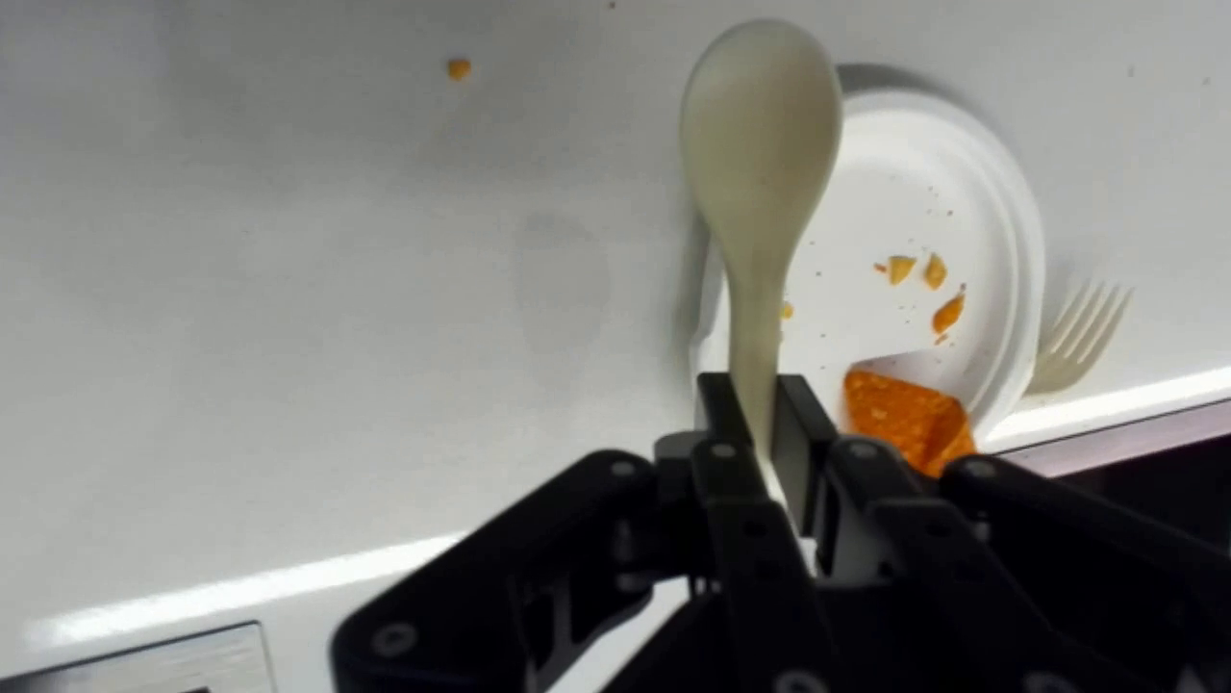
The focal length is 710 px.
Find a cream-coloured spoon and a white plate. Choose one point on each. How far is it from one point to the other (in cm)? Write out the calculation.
Cream-coloured spoon: at (763, 94), depth: about 15.9 cm
White plate: at (929, 191), depth: about 25.6 cm
Offset in the image plane: about 8.0 cm
Depth offset = 25.6 - 15.9 = 9.7 cm
Distance = sqrt(offset in the image plane^2 + depth offset^2) = sqrt(8.0^2 + 9.7^2) = 12.6 cm
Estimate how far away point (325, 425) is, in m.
0.205
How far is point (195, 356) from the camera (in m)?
0.190
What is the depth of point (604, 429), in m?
0.234
